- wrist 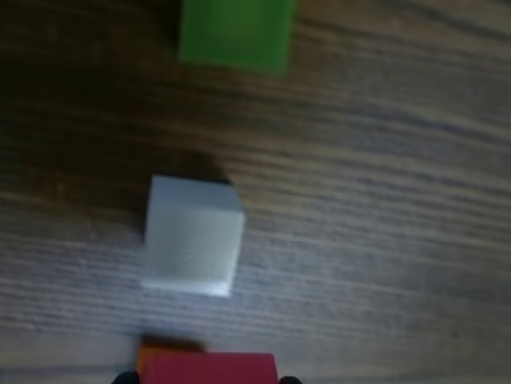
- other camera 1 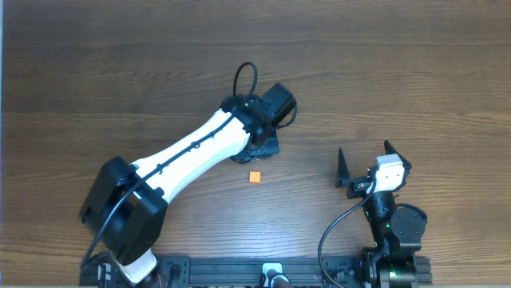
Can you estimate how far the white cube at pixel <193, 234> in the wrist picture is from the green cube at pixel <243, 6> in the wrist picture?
approximately 0.059 meters
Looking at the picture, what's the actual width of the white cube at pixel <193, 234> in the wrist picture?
approximately 0.026 meters
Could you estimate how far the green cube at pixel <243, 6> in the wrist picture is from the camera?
approximately 0.115 meters
